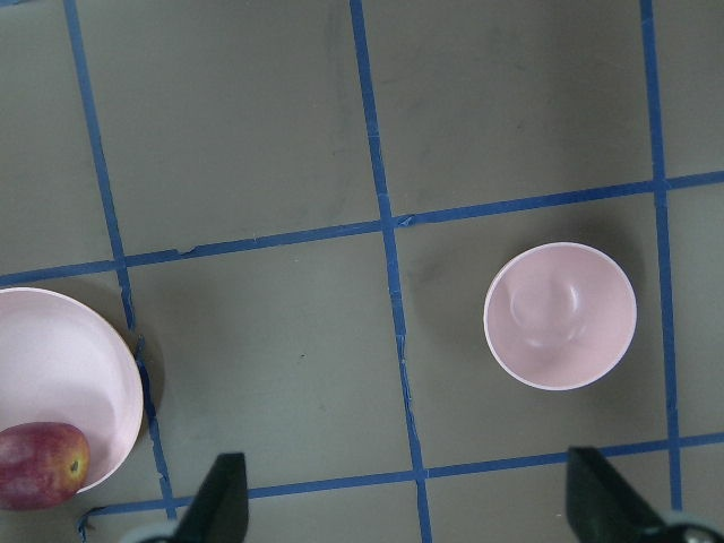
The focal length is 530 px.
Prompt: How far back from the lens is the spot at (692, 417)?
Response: Maybe 47.5 centimeters.

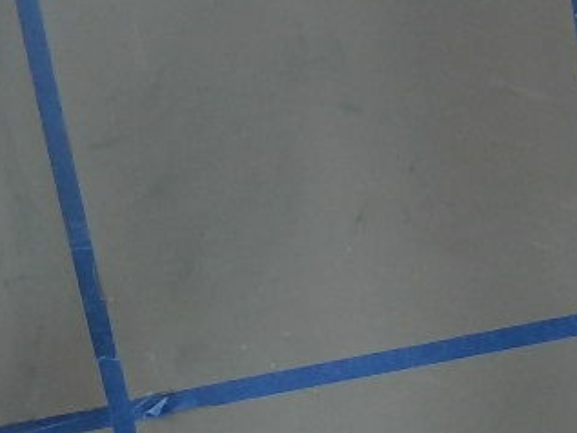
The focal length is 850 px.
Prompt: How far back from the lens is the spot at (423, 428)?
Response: Maybe 36.7 centimeters.

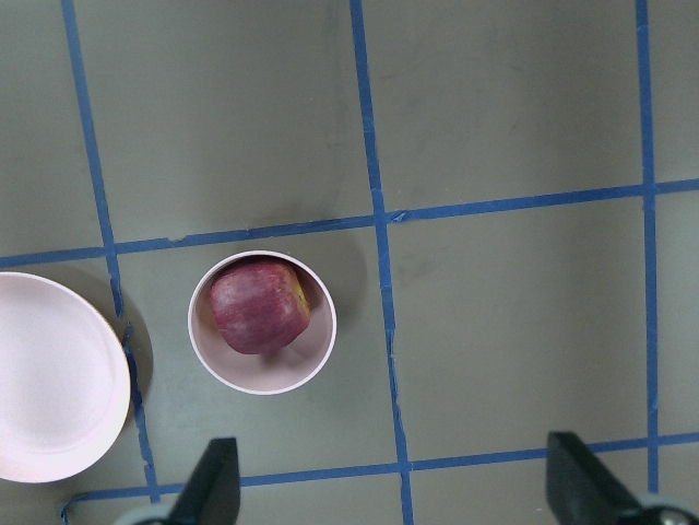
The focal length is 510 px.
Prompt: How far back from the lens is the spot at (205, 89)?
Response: Maybe 42.7 centimeters.

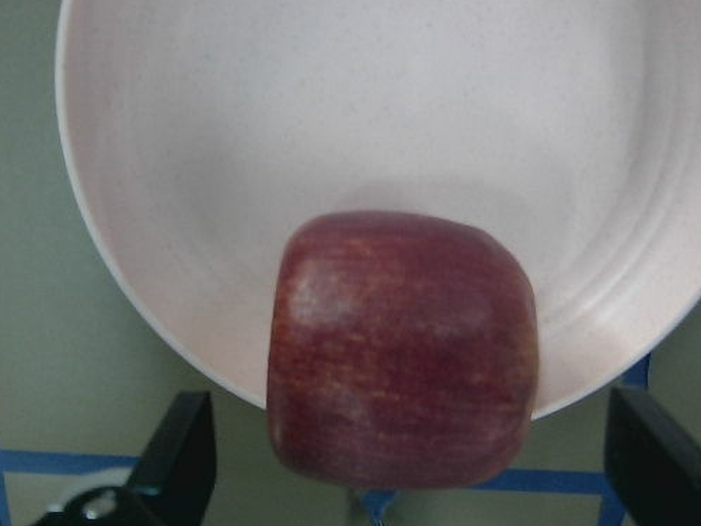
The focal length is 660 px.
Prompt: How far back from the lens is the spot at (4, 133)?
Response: Maybe 21.1 centimeters.

